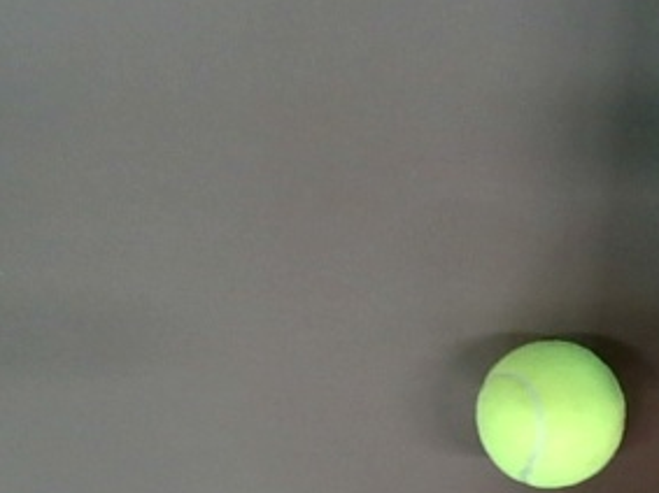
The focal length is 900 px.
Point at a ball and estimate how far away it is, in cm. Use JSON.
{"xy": [550, 415], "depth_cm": 38.2}
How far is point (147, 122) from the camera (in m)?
0.372
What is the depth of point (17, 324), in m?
0.409
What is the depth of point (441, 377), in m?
0.430
